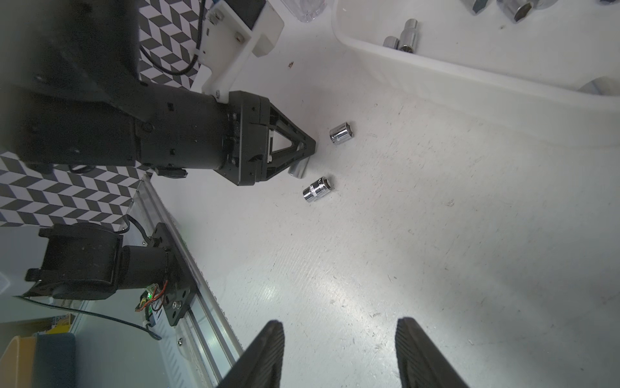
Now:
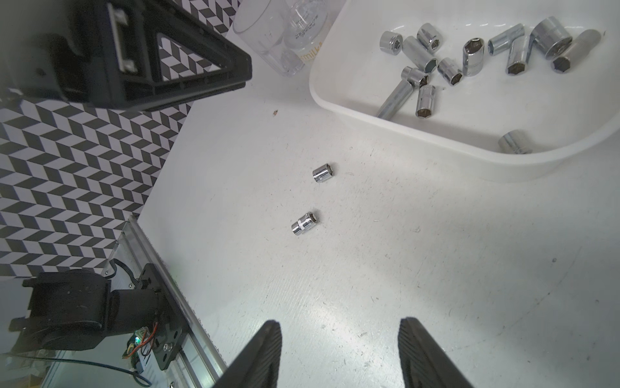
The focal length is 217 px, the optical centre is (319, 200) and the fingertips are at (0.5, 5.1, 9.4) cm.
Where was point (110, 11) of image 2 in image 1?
out of view
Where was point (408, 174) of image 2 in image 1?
[444, 137]
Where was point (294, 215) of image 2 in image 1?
[306, 180]
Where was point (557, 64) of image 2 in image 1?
out of view
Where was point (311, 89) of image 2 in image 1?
[334, 24]
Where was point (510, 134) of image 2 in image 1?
[594, 83]
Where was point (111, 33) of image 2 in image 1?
out of view
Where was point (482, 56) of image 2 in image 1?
out of view
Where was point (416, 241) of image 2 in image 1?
[447, 216]
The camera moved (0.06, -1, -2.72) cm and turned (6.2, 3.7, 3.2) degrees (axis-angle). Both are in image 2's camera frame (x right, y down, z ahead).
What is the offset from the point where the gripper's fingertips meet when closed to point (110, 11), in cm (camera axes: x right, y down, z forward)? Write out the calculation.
In image 1: out of view, so can't triangulate
Depth ~ 10.4 cm
Right of the camera ~ -10.1 cm
Down from the camera ~ -8.4 cm
Offset = (right, down, depth) - fingertips = (-10.1, -8.4, 10.4) - (0.5, 5.1, 9.4) = (-10.6, -13.5, 1.0) cm
Between the fingers? no
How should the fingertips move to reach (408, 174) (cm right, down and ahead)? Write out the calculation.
In image 1: (444, 137)
Lens distortion: small, but non-square pixels can throw off triangulation
Depth ~ 21.6 cm
Right of the camera ~ 8.8 cm
Down from the camera ~ -2.4 cm
Offset = (right, down, depth) - fingertips = (8.8, -2.4, 21.6) - (0.5, 5.1, 9.4) = (8.3, -7.5, 12.2) cm
Between the fingers? no
